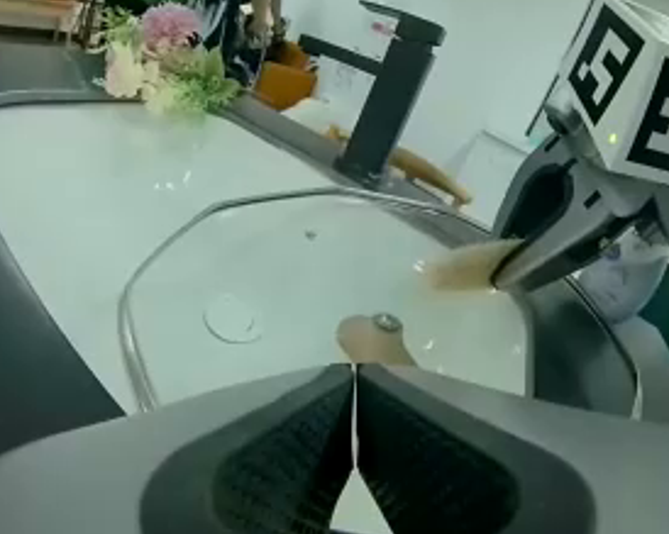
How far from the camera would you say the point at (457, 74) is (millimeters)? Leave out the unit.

2441

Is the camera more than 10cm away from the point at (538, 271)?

yes

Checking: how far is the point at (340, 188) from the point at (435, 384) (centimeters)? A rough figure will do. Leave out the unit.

28

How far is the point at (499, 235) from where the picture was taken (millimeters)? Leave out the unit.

254

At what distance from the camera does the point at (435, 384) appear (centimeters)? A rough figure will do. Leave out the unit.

10

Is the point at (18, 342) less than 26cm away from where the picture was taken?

yes

